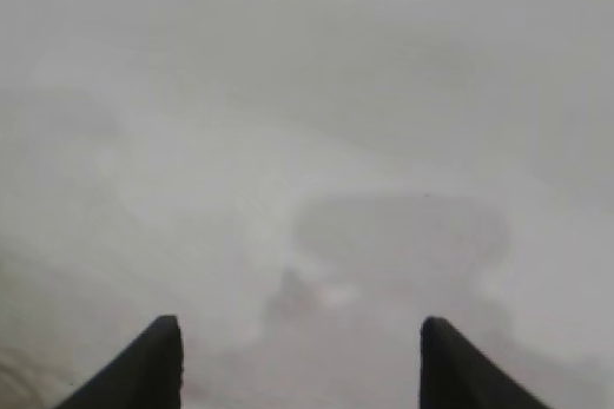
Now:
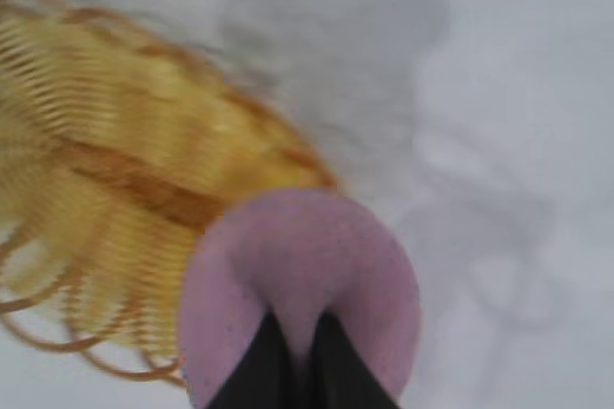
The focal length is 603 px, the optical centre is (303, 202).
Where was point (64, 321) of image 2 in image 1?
out of view
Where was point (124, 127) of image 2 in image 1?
out of view
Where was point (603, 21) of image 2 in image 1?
[309, 244]
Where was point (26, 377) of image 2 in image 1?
out of view
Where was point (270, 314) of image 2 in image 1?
moved
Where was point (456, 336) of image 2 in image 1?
out of view
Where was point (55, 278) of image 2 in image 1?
out of view
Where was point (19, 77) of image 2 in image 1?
out of view
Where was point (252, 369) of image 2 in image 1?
on the gripper
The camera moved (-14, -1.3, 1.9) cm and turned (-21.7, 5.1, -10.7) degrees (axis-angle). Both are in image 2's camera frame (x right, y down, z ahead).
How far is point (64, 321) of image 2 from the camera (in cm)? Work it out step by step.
In image 1: out of view, so can't triangulate
Depth by eye ≈ 25.8 cm
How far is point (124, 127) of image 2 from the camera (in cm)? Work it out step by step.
In image 1: out of view, so can't triangulate
Depth by eye ≈ 24.0 cm
